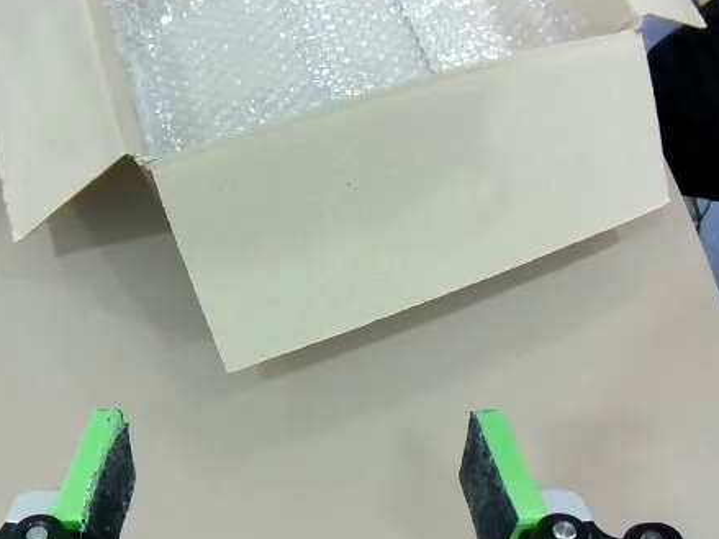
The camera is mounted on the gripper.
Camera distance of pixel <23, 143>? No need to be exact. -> 13in
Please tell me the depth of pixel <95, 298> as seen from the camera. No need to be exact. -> 15in
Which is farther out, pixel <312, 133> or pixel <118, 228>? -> pixel <118, 228>
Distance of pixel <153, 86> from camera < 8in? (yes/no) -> no
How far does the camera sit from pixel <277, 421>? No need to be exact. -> 15in
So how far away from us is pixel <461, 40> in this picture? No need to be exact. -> 18in
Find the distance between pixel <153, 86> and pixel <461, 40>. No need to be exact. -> 10in
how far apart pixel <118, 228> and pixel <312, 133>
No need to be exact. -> 6in
